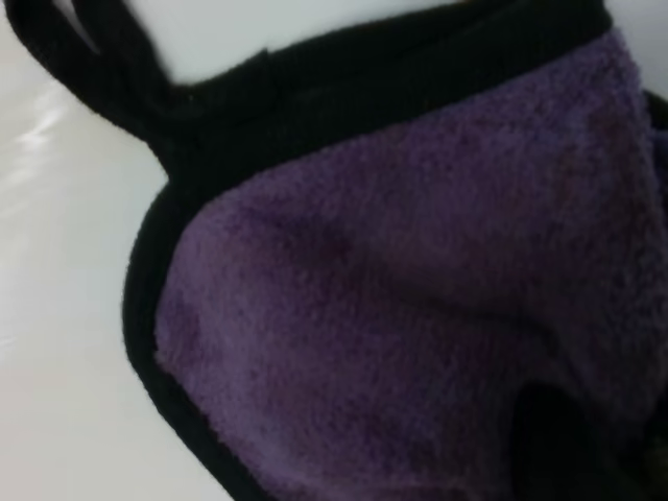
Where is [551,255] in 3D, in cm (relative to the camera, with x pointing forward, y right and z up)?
(12.1, 4.2, 0.0)

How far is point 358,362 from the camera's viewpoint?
0.129 m

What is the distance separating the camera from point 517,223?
0.400 ft

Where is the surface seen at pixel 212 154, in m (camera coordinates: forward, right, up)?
(0.138, -0.025, 0.022)

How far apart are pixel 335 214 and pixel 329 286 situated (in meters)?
0.015

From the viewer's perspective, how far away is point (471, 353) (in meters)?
0.125

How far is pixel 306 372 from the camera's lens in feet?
0.434

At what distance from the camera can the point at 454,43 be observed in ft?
0.415

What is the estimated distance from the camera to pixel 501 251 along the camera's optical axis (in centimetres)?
12.3

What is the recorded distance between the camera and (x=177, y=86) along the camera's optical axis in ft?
0.453

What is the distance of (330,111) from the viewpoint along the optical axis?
5.17 inches

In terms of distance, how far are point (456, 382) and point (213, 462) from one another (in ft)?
0.204

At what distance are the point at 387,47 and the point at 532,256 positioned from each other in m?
0.051

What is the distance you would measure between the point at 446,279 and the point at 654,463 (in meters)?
0.048

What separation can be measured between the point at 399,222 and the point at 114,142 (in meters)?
0.066

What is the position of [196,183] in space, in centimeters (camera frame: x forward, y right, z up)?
(13.9, -2.9, 1.6)

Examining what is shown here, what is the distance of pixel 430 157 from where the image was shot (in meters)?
0.126
